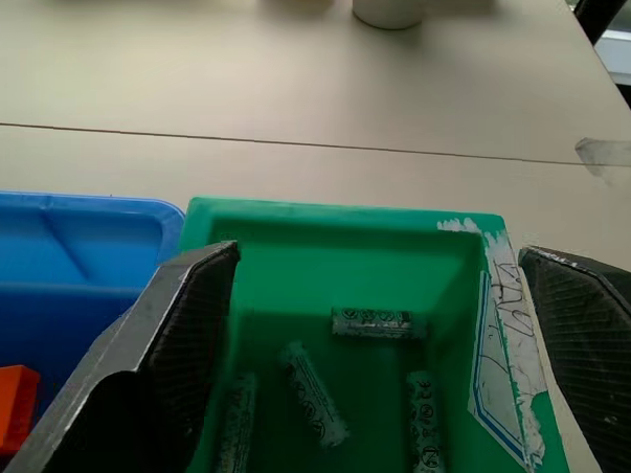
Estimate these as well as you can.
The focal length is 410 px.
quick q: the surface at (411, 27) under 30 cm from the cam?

No.

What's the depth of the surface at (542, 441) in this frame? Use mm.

113

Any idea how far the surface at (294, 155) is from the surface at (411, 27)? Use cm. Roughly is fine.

22

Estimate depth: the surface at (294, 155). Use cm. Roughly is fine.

28

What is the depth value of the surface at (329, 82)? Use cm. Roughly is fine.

34

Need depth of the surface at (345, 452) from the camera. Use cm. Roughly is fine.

18

